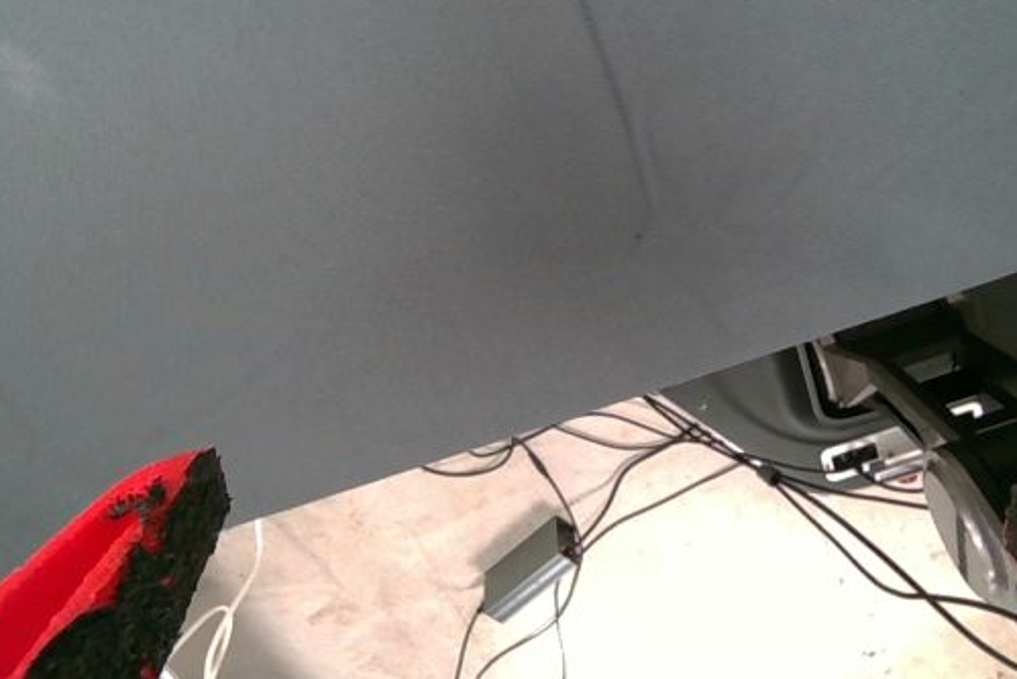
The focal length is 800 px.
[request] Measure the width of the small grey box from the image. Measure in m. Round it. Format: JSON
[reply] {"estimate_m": 0.1}
